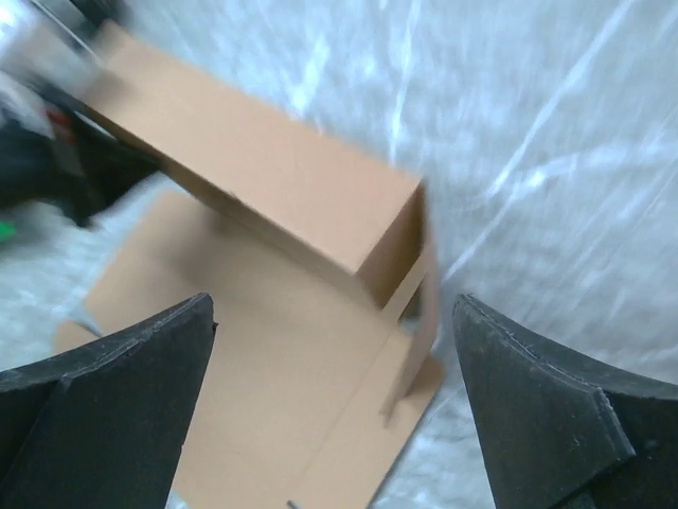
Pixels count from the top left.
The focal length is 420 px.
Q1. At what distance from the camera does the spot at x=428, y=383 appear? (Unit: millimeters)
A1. 366mm

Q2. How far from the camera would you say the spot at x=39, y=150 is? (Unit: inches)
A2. 11.3in

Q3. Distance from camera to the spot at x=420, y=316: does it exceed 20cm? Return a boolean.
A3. True

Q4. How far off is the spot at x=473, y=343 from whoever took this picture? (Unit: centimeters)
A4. 12.6cm

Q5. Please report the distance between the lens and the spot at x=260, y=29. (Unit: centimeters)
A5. 53.5cm

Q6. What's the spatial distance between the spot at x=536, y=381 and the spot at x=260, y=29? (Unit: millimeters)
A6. 571mm

